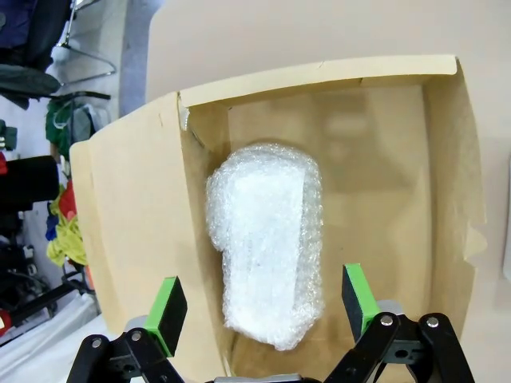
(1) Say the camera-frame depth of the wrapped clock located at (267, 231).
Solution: 180 millimeters
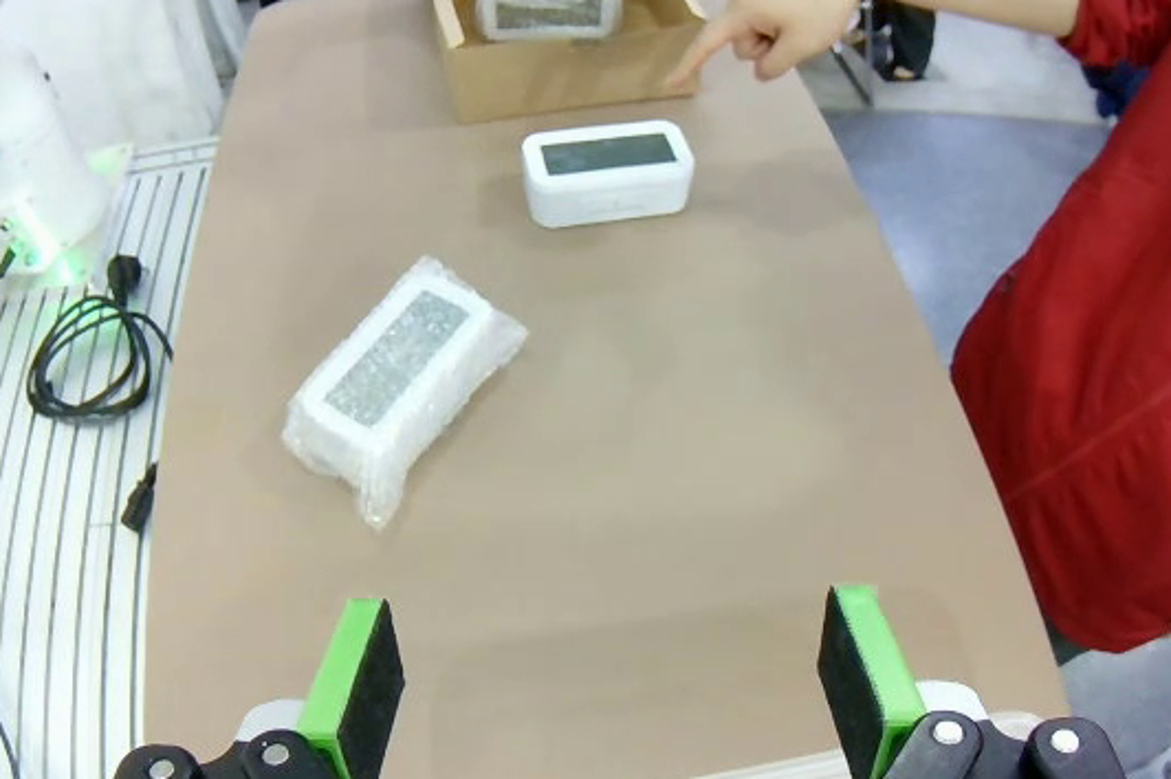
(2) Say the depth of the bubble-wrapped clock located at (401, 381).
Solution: 497 millimeters
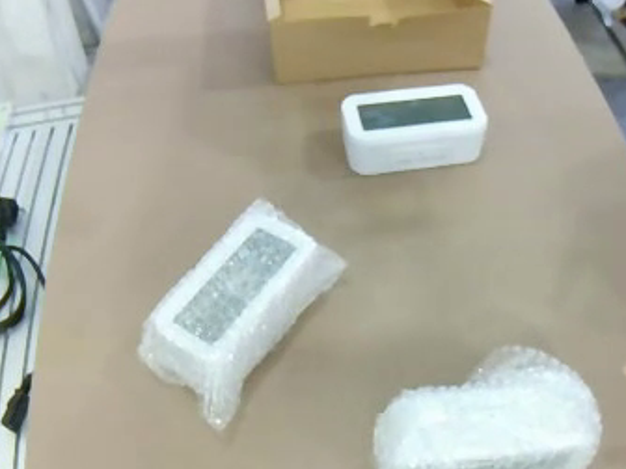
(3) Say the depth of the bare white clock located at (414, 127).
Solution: 627 millimeters
